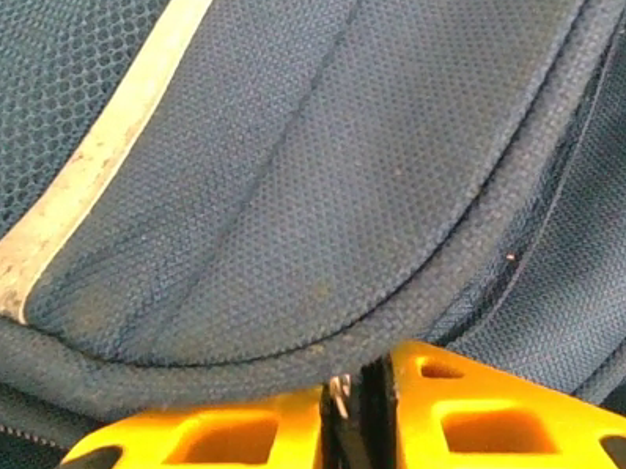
Operator: does the gripper's pointing line pass within 2 cm of the backpack @ <326, 87>
1: No
2: Yes
Robot: 1
Operator: How much reach is still needed along the approach axis to get level with the backpack @ <326, 87>?
Robot: 0.8 cm
